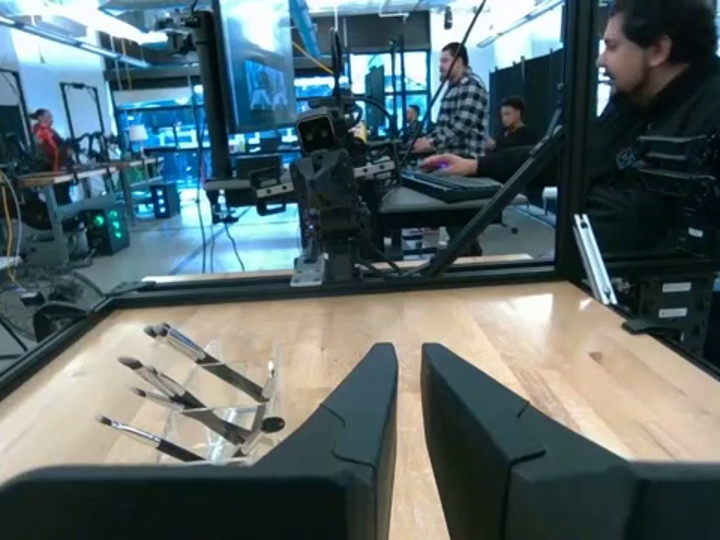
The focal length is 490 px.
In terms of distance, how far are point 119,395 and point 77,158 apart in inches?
196.77

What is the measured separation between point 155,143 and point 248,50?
13.621 ft

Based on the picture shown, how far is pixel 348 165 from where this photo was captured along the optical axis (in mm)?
584

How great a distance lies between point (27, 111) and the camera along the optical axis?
4.46 meters

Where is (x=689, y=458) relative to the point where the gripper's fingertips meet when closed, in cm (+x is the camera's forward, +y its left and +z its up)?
(25.1, -23.7, -12.1)

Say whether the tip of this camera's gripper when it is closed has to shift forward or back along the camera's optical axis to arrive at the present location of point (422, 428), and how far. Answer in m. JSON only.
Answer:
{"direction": "forward", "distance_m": 0.312}

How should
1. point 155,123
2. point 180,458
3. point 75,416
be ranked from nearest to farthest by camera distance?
point 180,458 → point 75,416 → point 155,123

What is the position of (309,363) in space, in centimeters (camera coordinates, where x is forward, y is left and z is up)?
(55.3, 5.7, -10.7)

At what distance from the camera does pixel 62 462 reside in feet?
1.32

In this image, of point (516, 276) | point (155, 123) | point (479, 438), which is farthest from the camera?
point (155, 123)

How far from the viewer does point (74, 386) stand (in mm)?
529

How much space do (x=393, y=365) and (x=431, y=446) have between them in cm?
1.9

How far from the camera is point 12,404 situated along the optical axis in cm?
50.0

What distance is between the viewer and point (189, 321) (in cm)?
70.4

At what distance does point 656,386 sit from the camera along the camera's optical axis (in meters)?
0.46

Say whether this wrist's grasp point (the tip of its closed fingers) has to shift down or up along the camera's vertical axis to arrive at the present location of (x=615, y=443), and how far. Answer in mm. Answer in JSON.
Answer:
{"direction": "down", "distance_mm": 117}

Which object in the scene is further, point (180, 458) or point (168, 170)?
point (168, 170)

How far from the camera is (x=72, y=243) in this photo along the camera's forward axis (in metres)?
4.50

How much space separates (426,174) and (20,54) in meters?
4.88

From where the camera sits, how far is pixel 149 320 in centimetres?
72.0

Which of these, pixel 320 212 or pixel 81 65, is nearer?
pixel 320 212

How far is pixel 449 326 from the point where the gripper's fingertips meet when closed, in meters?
0.53

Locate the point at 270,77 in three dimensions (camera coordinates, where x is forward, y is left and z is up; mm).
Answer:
(1332, 245, 528)

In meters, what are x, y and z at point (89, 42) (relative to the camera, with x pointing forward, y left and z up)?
(4.774, 2.682, 2.252)

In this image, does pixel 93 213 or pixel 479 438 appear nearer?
pixel 479 438

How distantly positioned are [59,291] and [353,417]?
9.572 feet

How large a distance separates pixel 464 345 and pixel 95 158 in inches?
204.49
